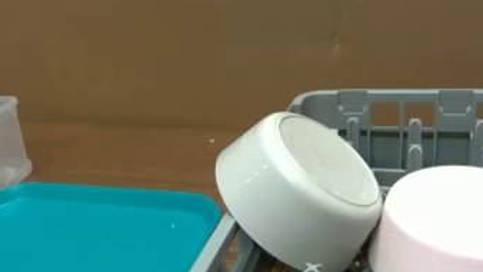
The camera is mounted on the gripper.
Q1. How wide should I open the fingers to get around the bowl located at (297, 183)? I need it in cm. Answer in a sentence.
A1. The real width of the bowl located at (297, 183) is roughly 10.0 centimetres.

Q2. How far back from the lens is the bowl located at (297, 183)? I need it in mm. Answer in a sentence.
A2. The depth of the bowl located at (297, 183) is 267 millimetres.

